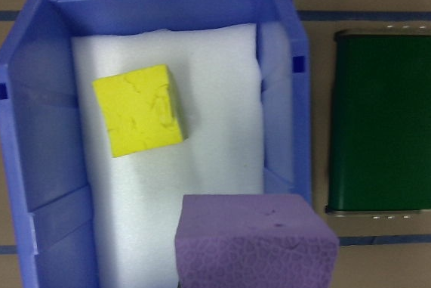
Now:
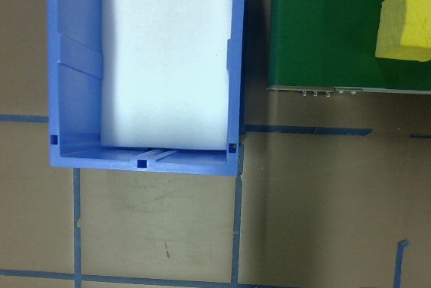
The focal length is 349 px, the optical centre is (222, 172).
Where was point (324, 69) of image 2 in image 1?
[403, 188]
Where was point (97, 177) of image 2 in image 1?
out of view
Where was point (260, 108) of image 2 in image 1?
hidden
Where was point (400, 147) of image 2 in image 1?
out of view
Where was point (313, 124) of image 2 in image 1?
[372, 233]
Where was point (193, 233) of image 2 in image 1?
out of view
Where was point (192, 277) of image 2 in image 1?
out of view
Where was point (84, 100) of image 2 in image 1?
[74, 268]
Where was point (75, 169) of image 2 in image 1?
out of view
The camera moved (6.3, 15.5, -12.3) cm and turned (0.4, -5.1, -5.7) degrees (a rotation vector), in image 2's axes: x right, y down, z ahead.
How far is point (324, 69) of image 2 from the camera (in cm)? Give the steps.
In image 1: (403, 188)
Lens distortion: small
Corrected for the turn = (403, 188) rotated by (-0.4, 5.1, 5.7) degrees = (442, 212)
Shift in y = 212 - 69 = 143 px
Pixels from centre = 212 - 172 = 40 px
Depth = (focal length × move down - pixels from centre × move ahead) / shift = (349 × 15.5 - 40 × (-12.3)) / 143 = (5409.5 - (-492)) / 143 = 5901.5 / 143 = 41.3 cm
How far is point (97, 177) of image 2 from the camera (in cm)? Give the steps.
In image 1: out of view, so can't triangulate
Depth ≈ 51.8 cm
